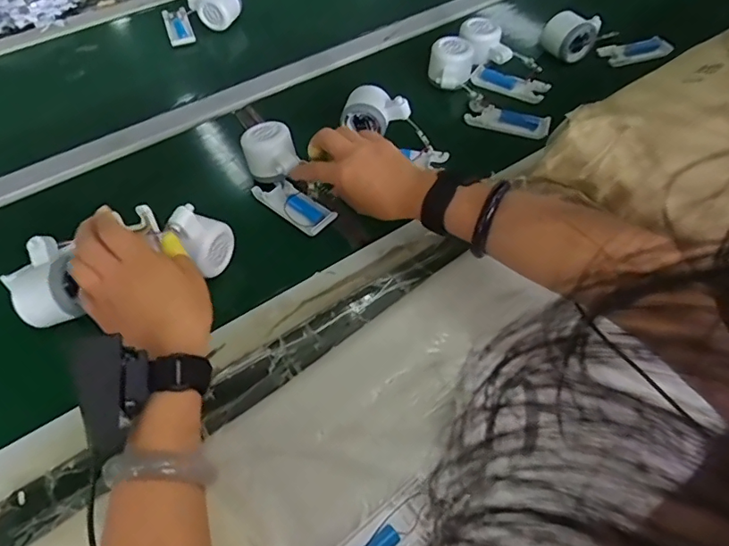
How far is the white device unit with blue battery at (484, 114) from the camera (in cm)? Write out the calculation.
Edges: (434, 42), (540, 139)
True span: about 19.2 cm
Span in the image = sqrt((540 - 434)^2 + (139 - 42)^2) = 144 px
Focal length: about 500 px
Depth = focal length * true span / span in the image = 500 * 19.2 / 144 = 66.7 cm
